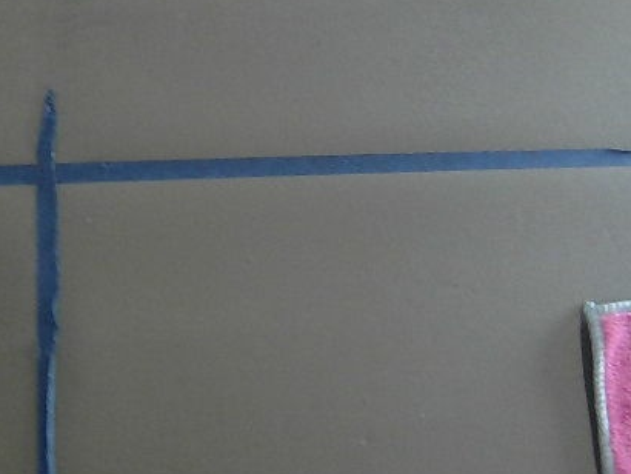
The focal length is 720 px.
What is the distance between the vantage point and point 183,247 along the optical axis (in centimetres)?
32.2

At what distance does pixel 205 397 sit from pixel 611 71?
27.4cm

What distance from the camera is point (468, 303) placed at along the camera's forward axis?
0.35m

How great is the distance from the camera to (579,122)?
15.05 inches

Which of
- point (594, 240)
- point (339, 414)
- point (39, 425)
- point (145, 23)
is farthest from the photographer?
point (594, 240)

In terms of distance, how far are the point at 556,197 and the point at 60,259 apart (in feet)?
0.80

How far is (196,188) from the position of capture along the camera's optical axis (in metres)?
0.33

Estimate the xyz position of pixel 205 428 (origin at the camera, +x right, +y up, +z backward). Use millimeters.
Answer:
(-48, -83, -306)

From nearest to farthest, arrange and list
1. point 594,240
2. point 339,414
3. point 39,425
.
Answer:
point 39,425
point 339,414
point 594,240

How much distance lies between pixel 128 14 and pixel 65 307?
0.465ft

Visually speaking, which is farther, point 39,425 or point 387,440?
point 387,440

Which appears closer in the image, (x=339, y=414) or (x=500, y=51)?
(x=339, y=414)

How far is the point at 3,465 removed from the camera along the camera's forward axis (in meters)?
0.28

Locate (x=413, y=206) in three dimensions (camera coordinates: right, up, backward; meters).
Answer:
(0.047, 0.014, -0.351)

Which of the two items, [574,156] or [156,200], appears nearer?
[156,200]

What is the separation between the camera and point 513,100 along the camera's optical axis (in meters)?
0.38

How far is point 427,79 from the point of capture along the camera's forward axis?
36.9cm

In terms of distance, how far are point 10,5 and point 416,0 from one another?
0.651 ft

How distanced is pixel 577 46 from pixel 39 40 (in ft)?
0.90

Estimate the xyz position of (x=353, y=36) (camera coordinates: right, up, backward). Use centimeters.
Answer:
(1.9, 10.0, -36.5)

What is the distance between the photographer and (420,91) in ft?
1.20

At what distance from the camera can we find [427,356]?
1.099ft

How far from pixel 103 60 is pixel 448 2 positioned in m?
0.18
